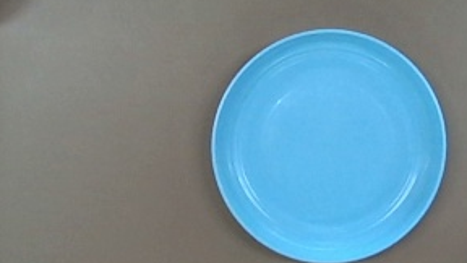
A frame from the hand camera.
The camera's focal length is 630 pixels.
Question: How far away does the blue plate at column 326, row 146 sit from the point where this was shot, in millimeters? No need to be exact. Number only.
Answer: 549

Question: Any idea how wide the blue plate at column 326, row 146 is, in millimeters? No need to be exact. Number only.
Answer: 200

